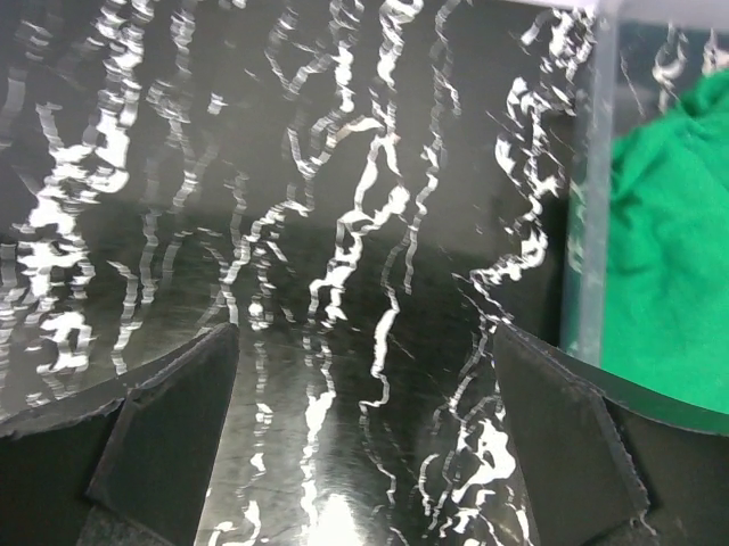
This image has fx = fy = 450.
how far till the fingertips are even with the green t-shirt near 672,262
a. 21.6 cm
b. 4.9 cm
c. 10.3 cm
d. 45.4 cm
c.
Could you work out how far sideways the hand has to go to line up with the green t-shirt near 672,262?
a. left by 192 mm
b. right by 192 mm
b.
